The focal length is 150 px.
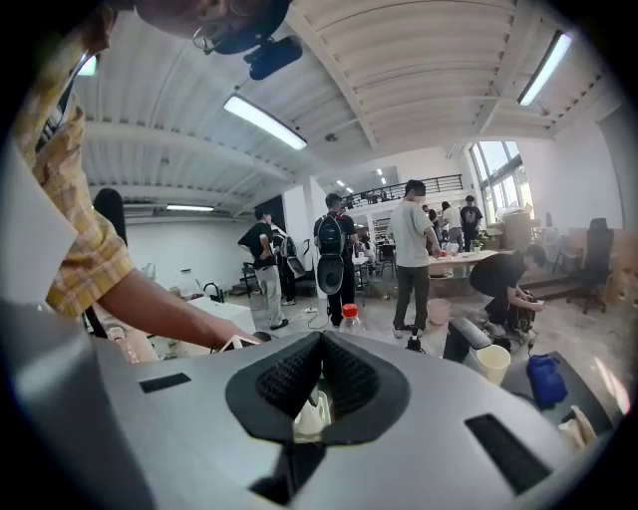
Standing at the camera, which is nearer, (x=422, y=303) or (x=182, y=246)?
(x=422, y=303)

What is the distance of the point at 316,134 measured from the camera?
2.219 metres

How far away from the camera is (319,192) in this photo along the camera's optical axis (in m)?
3.600

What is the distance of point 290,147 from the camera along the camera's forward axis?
248.5cm

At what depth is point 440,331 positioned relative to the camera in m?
1.545

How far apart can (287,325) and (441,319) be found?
7.870ft

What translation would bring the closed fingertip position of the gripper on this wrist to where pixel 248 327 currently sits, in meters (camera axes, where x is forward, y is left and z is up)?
(1.697, 0.972, -0.924)

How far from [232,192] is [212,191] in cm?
55.3

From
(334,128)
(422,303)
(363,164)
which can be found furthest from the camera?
(363,164)

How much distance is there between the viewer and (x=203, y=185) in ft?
9.615

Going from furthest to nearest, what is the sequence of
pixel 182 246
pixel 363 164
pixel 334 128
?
pixel 182 246, pixel 363 164, pixel 334 128

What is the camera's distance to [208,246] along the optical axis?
4.313 metres

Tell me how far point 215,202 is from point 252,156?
215.4 centimetres

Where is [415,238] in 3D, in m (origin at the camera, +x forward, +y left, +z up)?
(1.468, -1.007, 0.174)

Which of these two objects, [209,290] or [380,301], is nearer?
[380,301]

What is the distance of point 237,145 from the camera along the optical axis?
2.086 meters

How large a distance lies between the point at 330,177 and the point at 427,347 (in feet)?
12.095

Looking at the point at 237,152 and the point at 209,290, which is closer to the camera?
the point at 237,152

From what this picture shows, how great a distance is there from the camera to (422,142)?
7.011ft

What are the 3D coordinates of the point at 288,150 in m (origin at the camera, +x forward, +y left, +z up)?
(2.558, 0.638, 2.019)

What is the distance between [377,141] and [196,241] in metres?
5.594

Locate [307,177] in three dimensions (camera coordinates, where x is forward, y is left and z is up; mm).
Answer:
(3324, 329, 1818)

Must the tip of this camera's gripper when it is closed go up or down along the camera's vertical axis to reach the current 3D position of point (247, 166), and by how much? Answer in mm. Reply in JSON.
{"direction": "up", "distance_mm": 1740}

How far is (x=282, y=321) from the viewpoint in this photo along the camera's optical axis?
2.481m

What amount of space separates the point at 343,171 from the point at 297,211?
1671 mm

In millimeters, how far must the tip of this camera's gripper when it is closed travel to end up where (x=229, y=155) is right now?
3080

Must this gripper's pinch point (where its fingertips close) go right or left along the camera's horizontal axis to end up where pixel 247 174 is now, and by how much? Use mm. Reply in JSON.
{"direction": "left", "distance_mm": 1699}
